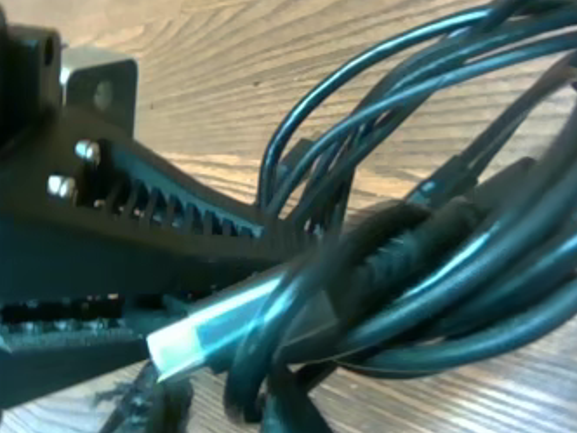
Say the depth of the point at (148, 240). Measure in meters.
0.114 m

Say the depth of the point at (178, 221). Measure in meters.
0.140 m

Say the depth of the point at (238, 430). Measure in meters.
0.314 m

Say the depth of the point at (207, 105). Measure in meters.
0.407 m

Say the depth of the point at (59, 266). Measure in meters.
0.106 m

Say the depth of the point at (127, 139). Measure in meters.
0.148 m

